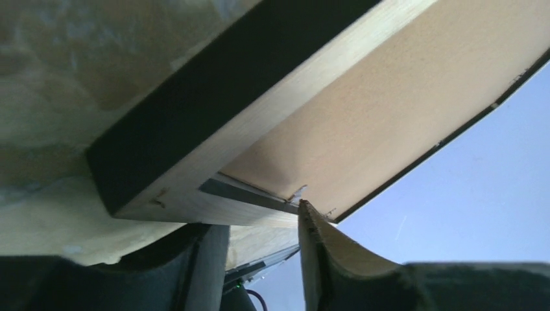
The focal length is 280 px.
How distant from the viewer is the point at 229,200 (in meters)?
0.099

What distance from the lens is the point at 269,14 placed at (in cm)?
6.3

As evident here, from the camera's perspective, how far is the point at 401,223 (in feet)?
1.933

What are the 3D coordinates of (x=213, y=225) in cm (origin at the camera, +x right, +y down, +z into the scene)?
(-2.5, 2.6, 10.6)

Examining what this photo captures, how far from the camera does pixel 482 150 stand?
1.798ft

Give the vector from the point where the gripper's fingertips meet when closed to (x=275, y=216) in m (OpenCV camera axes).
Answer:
(0.006, 0.009, 0.011)

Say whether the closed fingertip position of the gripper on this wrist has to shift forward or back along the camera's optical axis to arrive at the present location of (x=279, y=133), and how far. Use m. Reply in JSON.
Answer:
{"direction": "back", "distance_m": 0.041}

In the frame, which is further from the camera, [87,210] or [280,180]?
[280,180]

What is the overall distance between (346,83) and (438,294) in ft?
0.285

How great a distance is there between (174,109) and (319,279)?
57mm

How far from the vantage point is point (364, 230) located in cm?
61.4

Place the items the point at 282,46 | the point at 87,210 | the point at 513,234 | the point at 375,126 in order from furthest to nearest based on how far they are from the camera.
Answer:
1. the point at 513,234
2. the point at 375,126
3. the point at 87,210
4. the point at 282,46

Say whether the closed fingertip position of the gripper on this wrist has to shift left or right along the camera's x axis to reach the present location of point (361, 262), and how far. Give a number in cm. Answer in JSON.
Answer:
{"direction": "right", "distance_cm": 2.9}

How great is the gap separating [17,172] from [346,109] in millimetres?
113

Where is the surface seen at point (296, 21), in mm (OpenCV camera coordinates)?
(4, -30, 61)

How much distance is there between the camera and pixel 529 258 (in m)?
0.497

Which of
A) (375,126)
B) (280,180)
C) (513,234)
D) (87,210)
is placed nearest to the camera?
(87,210)

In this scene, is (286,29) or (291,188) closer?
(286,29)

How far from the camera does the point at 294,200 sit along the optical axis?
197 millimetres

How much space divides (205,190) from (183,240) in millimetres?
20

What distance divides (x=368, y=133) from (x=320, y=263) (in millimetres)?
119

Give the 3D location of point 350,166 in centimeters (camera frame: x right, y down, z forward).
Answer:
(5.6, 0.7, 22.1)

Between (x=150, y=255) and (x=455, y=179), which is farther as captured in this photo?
(x=455, y=179)

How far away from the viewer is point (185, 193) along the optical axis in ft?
0.244

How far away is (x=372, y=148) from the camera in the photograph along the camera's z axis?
21.5 cm

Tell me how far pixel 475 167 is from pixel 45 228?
2.153 ft

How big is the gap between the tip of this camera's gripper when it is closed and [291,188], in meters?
0.030
